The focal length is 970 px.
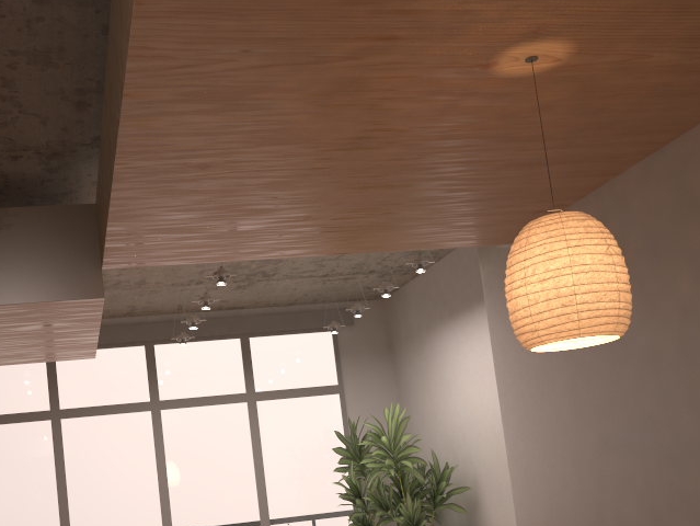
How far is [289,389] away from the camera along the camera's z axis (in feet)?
33.6

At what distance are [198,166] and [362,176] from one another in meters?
0.84

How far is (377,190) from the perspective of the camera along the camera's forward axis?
16.0ft

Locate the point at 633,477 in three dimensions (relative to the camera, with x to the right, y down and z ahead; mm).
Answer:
(1481, 1122, 5111)

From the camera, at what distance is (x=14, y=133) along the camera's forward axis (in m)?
5.07

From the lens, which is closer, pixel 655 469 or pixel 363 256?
pixel 655 469

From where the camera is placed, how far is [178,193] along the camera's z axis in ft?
14.7

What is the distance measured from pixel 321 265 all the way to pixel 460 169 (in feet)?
13.9

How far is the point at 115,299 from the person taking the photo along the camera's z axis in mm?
9107

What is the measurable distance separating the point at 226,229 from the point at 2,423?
17.5ft

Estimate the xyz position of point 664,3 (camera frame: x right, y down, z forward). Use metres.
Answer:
(1.01, -0.82, 3.37)

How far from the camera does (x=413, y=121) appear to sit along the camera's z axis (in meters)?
4.04

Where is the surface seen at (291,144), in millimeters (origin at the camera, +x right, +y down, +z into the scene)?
(-243, -487, 4093)

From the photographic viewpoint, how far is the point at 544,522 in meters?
6.02

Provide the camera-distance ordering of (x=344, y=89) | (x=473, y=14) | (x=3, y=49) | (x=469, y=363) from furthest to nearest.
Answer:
(x=469, y=363), (x=3, y=49), (x=344, y=89), (x=473, y=14)

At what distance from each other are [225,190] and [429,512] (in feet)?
19.1

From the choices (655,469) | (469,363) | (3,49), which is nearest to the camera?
(3,49)

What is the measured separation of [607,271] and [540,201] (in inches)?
88.8

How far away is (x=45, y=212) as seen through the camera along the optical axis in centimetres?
560

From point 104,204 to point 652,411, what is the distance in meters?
2.94

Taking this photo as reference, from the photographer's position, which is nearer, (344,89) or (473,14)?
(473,14)

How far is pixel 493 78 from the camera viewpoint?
374 cm

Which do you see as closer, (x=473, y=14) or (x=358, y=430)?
(x=473, y=14)
